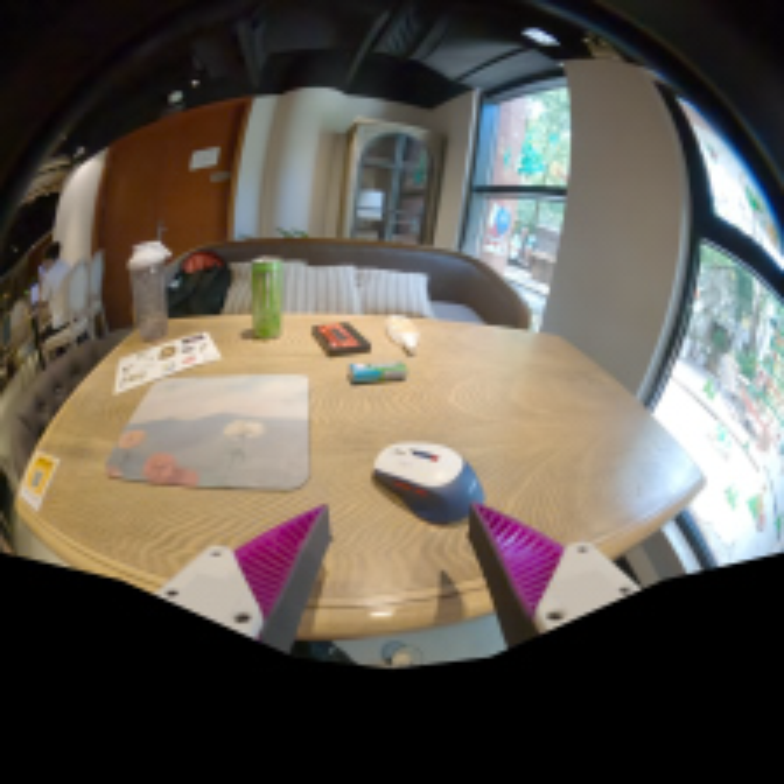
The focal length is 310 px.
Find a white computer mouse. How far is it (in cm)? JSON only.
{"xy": [432, 481], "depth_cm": 25.1}
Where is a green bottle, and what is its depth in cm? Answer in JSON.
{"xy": [267, 274], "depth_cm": 47.6}
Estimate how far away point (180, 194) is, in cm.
193.7
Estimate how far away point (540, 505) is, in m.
0.274
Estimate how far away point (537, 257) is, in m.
1.611
